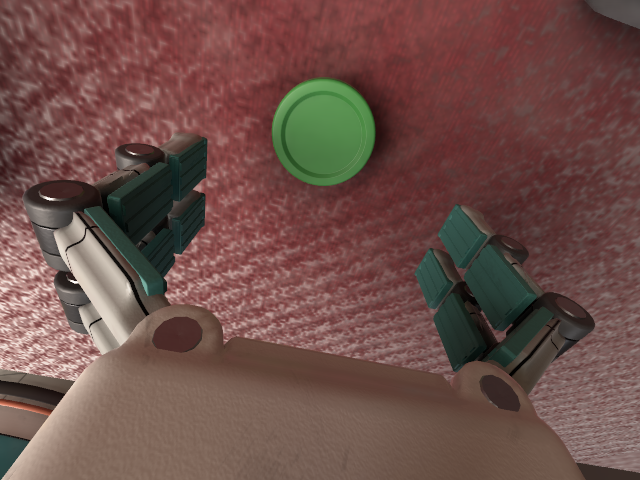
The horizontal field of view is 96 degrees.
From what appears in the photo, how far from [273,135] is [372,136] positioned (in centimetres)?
5.1

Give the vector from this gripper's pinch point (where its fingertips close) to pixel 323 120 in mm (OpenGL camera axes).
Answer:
(-1, 48, 2)

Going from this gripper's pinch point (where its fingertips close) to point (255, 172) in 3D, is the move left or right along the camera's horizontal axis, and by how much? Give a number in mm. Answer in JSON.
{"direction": "left", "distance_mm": 44}

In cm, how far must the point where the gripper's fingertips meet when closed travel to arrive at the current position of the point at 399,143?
6.7

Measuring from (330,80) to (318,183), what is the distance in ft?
0.171

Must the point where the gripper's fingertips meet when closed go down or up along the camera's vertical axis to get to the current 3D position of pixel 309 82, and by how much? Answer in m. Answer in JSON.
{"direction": "up", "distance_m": 0.061}

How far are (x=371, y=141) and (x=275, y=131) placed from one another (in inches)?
1.97

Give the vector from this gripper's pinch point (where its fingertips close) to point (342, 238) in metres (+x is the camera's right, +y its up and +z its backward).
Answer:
(0.014, -0.012, -0.063)

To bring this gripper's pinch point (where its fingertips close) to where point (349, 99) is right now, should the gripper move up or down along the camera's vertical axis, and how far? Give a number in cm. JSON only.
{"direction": "up", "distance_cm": 5.5}

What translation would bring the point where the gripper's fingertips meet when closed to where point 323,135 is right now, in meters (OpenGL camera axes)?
(-0.001, 0.041, -0.003)

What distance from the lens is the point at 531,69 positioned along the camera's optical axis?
5.83 inches

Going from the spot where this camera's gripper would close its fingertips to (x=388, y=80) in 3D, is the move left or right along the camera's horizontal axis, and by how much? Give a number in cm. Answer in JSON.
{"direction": "right", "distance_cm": 3.4}

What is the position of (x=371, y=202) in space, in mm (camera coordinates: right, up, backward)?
(35, 25, -194)

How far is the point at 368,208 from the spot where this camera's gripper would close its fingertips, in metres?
0.058

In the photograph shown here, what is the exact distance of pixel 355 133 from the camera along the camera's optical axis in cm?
15.0

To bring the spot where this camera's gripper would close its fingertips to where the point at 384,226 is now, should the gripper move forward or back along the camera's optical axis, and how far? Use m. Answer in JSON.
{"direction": "forward", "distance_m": 0.056}

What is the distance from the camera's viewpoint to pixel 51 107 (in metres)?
0.167

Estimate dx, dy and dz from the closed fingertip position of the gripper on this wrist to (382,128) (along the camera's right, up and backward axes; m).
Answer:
(0.034, 0.051, -0.019)

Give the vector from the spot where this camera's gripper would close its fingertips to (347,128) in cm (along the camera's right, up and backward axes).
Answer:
(1.2, 4.4, 0.0)

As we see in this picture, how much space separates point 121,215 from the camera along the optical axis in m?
0.080
